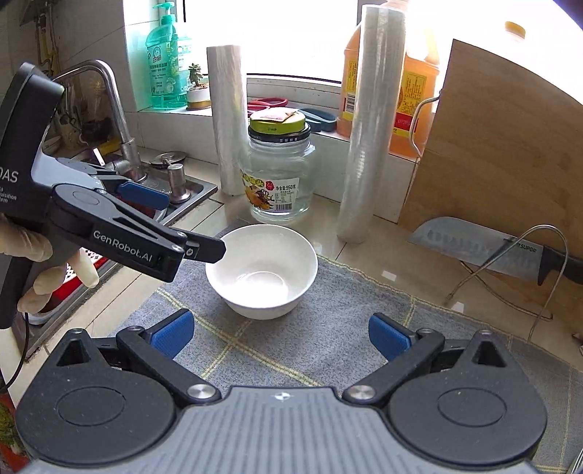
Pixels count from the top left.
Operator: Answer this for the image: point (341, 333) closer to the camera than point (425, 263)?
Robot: Yes.
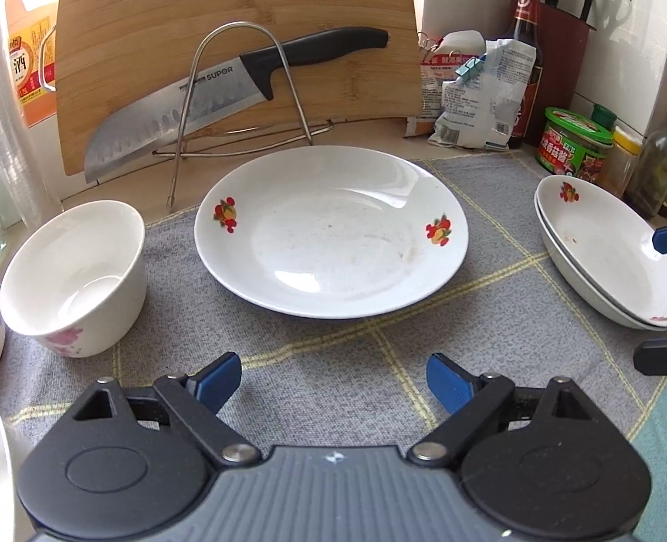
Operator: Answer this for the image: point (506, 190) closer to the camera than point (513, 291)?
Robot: No.
